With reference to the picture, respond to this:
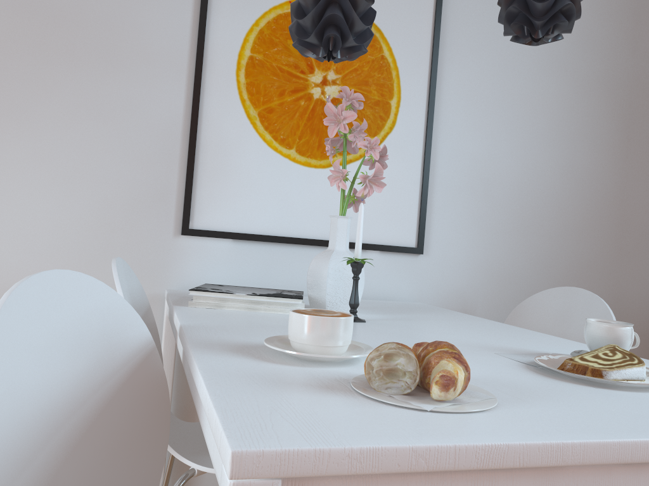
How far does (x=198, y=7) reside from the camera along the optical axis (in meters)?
1.69

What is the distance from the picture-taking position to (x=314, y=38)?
41.6 inches

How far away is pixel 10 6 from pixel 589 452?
171 centimetres

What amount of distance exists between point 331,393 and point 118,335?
0.43 metres

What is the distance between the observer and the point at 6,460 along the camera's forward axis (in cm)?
58

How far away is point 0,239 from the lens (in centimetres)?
155

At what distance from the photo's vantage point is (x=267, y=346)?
2.83 ft

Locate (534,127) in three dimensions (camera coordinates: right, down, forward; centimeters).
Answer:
(82, -40, 203)

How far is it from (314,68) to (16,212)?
3.22 feet

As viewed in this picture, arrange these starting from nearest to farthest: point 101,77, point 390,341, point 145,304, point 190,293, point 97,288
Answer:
1. point 97,288
2. point 390,341
3. point 190,293
4. point 145,304
5. point 101,77

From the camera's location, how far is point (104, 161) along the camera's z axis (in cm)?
162

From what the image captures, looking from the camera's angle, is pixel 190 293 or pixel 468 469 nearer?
pixel 468 469

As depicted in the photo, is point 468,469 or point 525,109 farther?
point 525,109

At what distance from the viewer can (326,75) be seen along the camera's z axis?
1798 mm

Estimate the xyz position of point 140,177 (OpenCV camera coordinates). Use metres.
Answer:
(-0.49, -0.17, 1.65)

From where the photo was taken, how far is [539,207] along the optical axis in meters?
2.04

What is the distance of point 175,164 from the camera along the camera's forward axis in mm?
1678

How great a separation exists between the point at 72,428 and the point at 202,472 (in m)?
0.55

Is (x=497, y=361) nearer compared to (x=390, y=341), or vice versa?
(x=497, y=361)

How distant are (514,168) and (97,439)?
1.69m

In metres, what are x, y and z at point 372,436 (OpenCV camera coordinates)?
(0.06, 0.17, 0.48)

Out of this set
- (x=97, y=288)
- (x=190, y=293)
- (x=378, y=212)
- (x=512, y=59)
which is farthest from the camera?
(x=512, y=59)

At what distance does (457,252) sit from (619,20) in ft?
3.67
